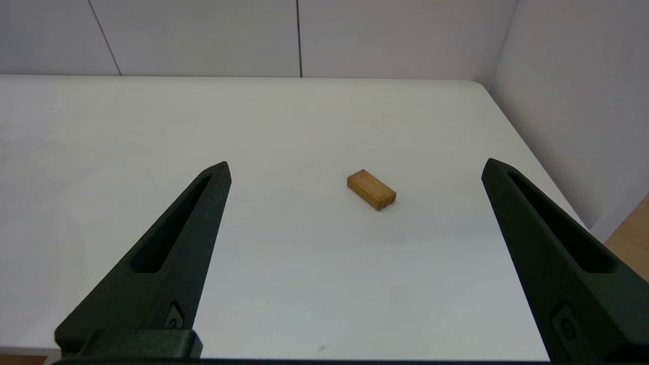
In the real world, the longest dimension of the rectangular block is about 0.062 m.
